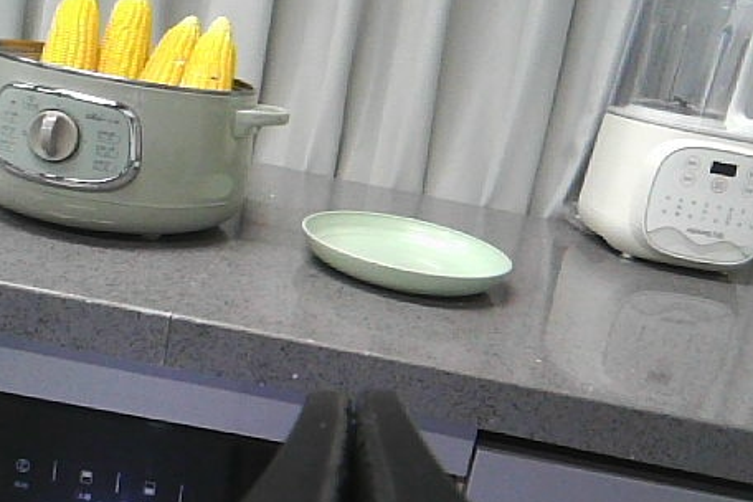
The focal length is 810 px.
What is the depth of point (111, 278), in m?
0.61
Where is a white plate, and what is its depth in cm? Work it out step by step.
Pixel: (425, 256)
Edges: (302, 229), (501, 278)
Size in the image = sqrt((501 - 302)**2 + (278 - 229)**2) = 205 px
True size ~ 19.3 cm
Depth = focal length * true size / size in the image = 810 * 19.3 / 205 = 76.3 cm
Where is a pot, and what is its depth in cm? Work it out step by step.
Pixel: (80, 149)
Edges: (94, 229), (123, 78)
Size in the image = sqrt((123 - 94)**2 + (229 - 78)**2) = 154 px
True size ~ 12.5 cm
Depth = focal length * true size / size in the image = 810 * 12.5 / 154 = 65.7 cm
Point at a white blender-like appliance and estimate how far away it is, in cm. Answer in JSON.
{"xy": [684, 165], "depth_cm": 94.2}
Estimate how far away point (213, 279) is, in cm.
64.6
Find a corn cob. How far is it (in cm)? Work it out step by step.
Pixel: (71, 43)
Edges: (52, 17), (98, 25)
Size in the image = sqrt((98 - 52)**2 + (25 - 17)**2) = 47 px
True size ~ 4.3 cm
Depth = focal length * true size / size in the image = 810 * 4.3 / 47 = 74.1 cm
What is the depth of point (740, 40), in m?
0.98
